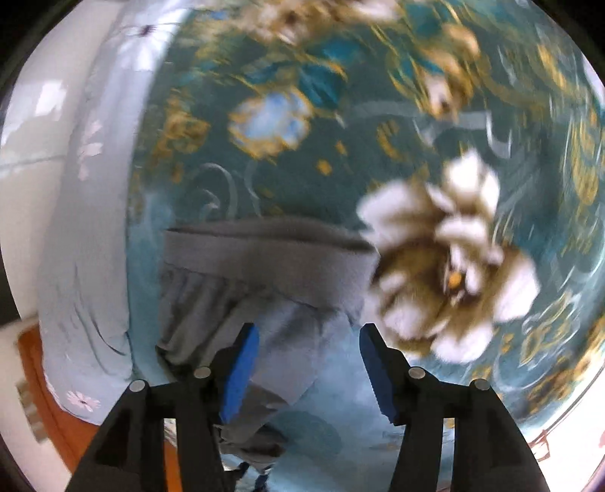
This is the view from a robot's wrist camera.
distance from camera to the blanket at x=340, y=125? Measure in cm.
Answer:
Roughly 15.7cm.
